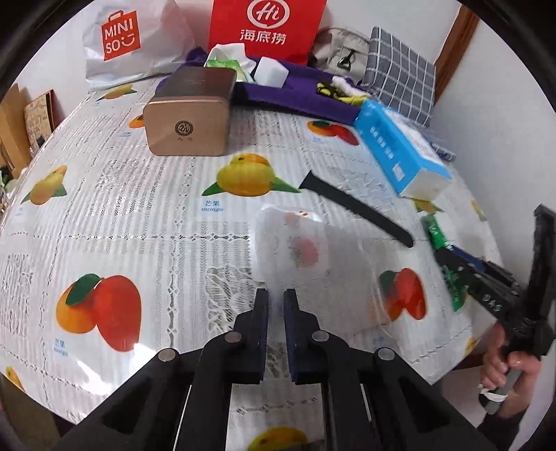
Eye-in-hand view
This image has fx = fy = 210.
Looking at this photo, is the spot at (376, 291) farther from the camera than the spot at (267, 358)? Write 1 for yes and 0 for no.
1

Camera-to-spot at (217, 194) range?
173 millimeters

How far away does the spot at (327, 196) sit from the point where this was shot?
199 millimeters

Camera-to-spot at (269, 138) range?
230 millimeters

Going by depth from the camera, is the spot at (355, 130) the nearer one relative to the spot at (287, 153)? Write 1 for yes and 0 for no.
0

